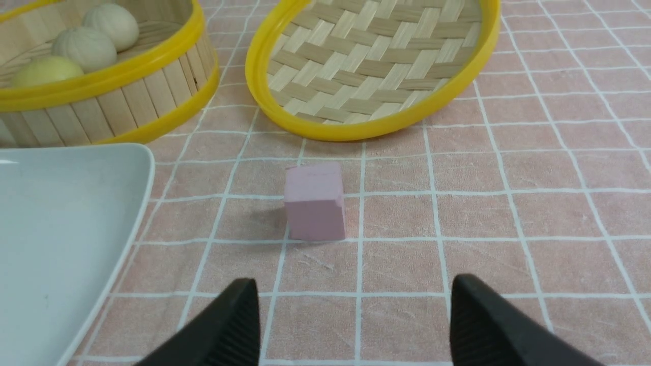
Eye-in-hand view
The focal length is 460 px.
**Question:** Which direction, left or right as seen in the image, should the pink cube at pixel (313, 181) be nudged to get it closer to the yellow bun?
**Answer:** left

**Question:** If the yellow bun were pushed sideways toward the image's middle, would it go right or left?
**Answer:** right

